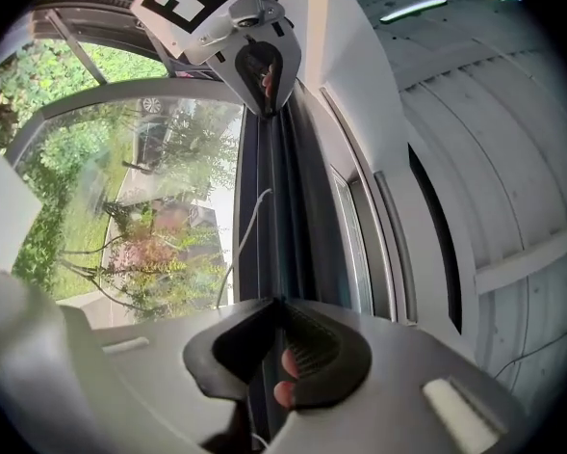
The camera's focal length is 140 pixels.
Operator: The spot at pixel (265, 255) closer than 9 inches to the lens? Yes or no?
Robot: Yes
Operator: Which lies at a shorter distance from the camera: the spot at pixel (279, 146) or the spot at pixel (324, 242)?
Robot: The spot at pixel (324, 242)
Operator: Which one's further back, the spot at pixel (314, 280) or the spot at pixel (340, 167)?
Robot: The spot at pixel (340, 167)
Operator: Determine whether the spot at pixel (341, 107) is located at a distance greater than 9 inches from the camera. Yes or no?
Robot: Yes
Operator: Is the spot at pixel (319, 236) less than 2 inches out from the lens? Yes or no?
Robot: No
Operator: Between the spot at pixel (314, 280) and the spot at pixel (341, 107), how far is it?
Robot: Around 19.5 inches
